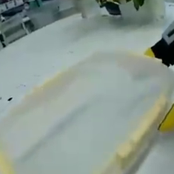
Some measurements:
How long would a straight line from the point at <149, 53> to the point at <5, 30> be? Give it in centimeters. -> 299.6 centimeters.
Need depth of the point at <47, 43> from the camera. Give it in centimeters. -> 57.2 centimeters.
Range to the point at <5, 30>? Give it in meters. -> 2.521 meters.
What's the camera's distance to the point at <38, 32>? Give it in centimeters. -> 86.6 centimeters.
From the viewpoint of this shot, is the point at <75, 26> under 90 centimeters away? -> Yes.
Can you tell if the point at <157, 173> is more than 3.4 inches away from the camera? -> Yes.
